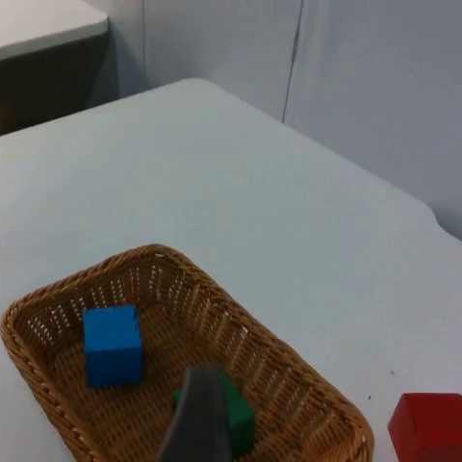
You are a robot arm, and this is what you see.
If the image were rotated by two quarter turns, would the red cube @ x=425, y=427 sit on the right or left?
left
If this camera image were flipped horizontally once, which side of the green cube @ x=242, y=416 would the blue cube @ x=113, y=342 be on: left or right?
right
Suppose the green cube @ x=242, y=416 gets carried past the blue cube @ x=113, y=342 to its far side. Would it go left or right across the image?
left
